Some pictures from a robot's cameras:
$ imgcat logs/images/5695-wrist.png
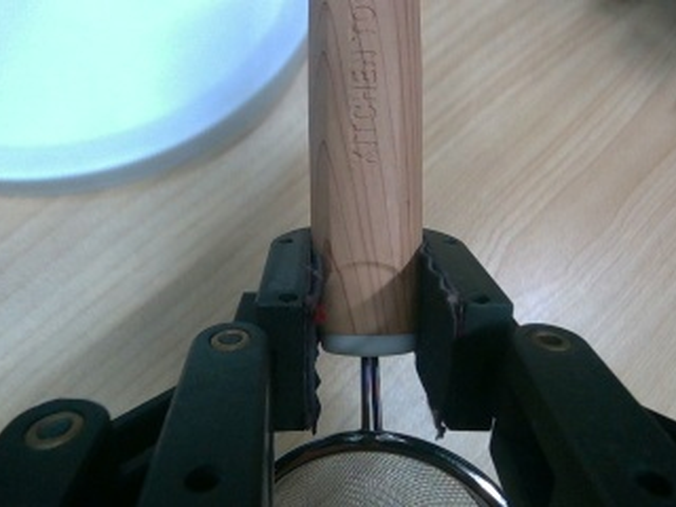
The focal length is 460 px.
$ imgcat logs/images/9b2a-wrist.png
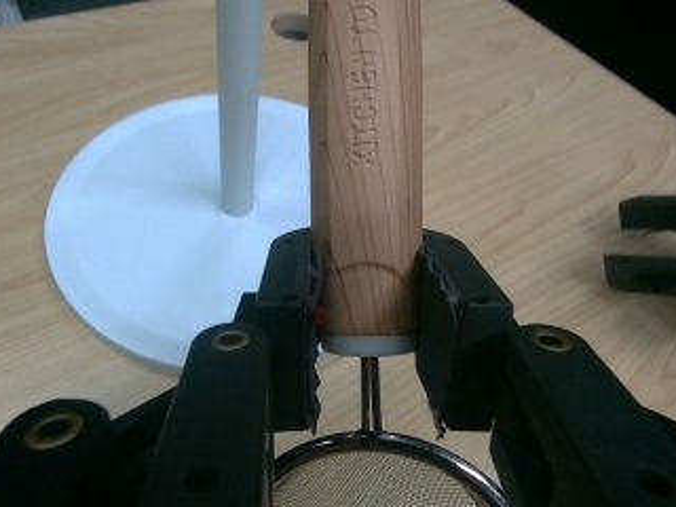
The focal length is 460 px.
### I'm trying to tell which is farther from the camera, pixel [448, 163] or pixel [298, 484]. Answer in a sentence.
I think pixel [448, 163].

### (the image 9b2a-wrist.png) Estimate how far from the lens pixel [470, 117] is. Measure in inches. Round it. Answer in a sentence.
It's about 15 inches away.

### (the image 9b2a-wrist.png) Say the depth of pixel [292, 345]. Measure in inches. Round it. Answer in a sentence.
I'd say 3 inches.

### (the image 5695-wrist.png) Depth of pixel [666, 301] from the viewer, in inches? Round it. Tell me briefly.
Close to 7 inches.

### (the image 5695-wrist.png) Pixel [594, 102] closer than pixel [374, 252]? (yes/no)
no

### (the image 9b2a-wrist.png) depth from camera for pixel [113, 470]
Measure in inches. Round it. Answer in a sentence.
The depth is 2 inches.

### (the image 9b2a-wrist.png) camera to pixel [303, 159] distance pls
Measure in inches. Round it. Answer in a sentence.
It's about 12 inches away.

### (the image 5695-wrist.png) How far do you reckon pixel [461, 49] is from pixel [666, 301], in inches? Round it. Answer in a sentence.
That's roughly 5 inches.

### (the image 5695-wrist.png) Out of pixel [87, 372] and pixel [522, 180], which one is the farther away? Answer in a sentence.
It's pixel [522, 180].

